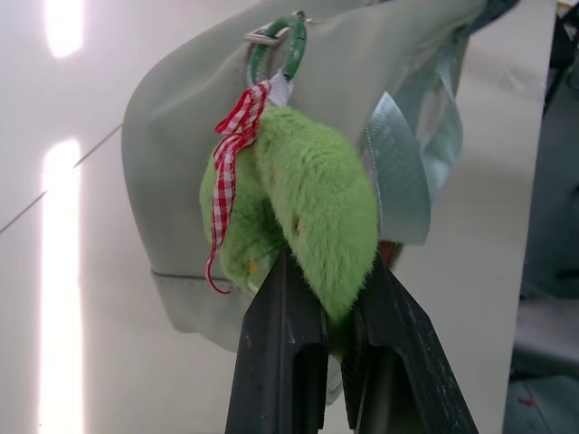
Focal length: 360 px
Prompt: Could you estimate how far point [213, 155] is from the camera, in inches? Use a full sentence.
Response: Point [213, 155] sits 3.4 in from the camera.

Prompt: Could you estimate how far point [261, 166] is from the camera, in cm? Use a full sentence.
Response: Point [261, 166] lies at roughly 7.8 cm from the camera.

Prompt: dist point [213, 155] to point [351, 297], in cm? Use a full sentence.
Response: distance from point [213, 155] to point [351, 297] is roughly 4.6 cm

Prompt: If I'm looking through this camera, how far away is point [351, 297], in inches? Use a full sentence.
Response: Point [351, 297] appears at a camera distance of 2.5 in.

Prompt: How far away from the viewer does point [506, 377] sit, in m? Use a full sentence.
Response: Point [506, 377] is at a depth of 0.236 m.

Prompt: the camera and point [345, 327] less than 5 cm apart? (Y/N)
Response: N

